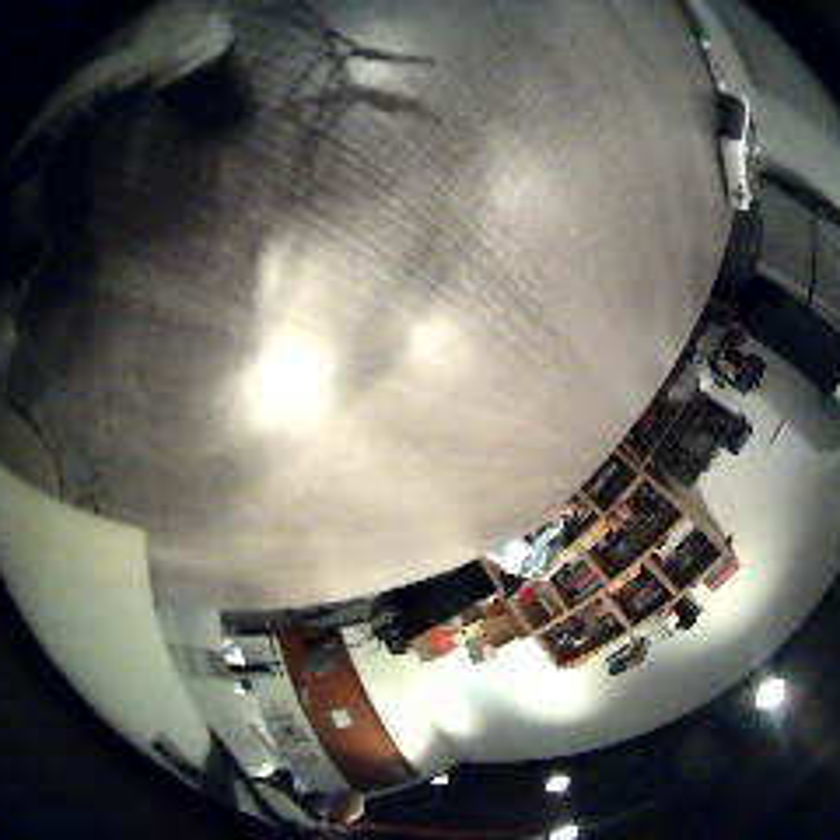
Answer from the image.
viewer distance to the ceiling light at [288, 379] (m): 0.087
